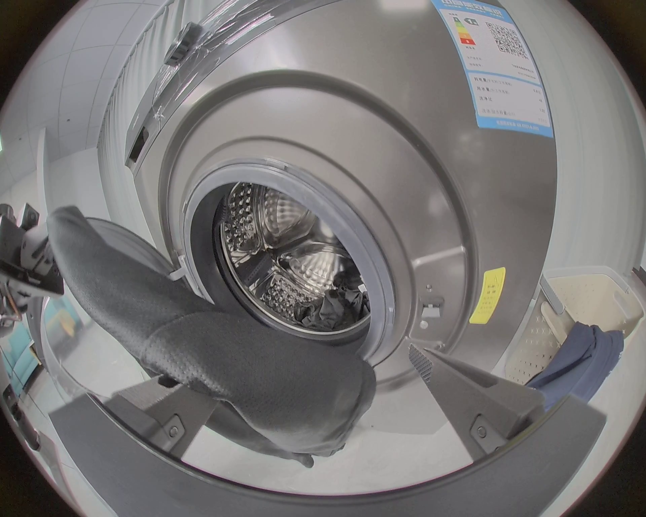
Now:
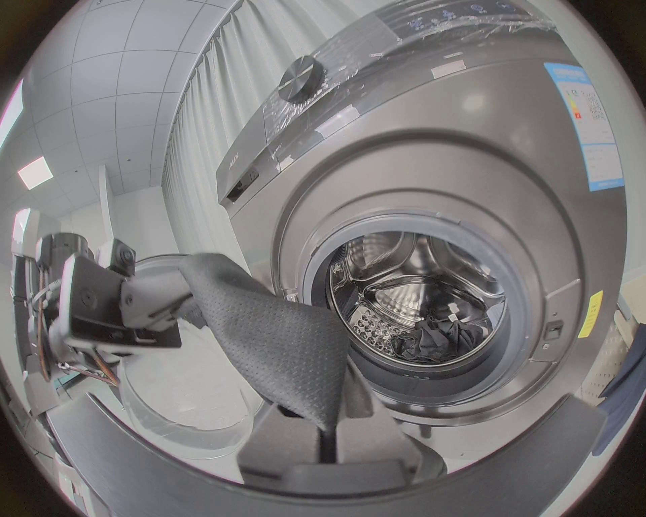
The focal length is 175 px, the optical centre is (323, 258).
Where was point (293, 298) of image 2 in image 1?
[182, 259]
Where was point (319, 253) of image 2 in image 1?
[188, 210]
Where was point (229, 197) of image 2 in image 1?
[131, 158]
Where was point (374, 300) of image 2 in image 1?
[289, 268]
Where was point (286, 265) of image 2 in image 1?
[173, 224]
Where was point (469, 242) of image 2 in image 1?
[298, 190]
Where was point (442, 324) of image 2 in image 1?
[350, 294]
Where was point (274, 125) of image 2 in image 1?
[159, 87]
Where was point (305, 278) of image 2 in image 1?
[184, 236]
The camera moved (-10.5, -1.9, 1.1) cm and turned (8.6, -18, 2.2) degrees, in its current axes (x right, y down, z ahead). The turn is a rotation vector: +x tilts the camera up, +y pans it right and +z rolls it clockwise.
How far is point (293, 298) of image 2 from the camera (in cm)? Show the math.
In image 1: (182, 259)
Lens distortion: too large to triangulate
Estimated depth ≈ 32.0 cm
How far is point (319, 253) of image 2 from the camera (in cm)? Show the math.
In image 1: (188, 210)
Lens distortion: too large to triangulate
Estimated depth ≈ 23.2 cm
